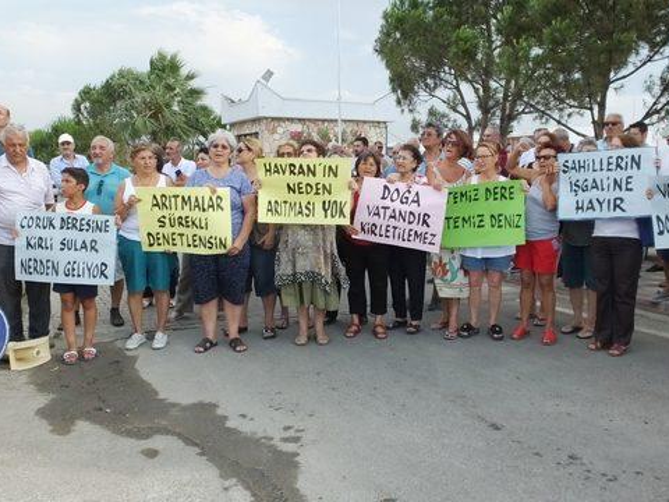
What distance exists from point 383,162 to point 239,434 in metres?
5.41

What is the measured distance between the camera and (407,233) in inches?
242

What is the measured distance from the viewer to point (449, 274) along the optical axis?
6271mm

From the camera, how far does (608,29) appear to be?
1289 cm

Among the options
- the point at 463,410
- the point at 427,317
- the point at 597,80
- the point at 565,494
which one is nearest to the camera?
the point at 565,494

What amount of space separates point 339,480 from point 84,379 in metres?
2.77

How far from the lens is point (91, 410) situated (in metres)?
4.64

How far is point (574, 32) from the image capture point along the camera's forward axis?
516 inches

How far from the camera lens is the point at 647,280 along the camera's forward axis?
8.97m

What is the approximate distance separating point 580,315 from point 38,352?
4887 millimetres

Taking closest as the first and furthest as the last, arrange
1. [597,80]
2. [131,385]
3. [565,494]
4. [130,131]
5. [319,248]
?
[565,494] → [131,385] → [319,248] → [597,80] → [130,131]

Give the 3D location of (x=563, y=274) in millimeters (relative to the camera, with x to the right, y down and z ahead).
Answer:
(2192, 220, 6277)

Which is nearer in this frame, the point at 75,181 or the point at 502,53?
the point at 75,181

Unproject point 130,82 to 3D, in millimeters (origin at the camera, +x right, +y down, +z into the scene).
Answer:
(-10235, -8442, 34253)

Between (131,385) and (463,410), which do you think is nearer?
(463,410)

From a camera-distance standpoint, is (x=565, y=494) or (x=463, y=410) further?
(x=463, y=410)

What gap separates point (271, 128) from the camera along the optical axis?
1671 inches

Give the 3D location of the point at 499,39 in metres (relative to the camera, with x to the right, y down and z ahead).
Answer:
(4.30, -5.49, 17.17)

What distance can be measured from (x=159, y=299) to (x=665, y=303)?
5408 mm

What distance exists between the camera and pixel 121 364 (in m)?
5.72

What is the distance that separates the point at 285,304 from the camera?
20.2ft

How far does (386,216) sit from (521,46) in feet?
31.6

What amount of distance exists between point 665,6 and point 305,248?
9886 mm
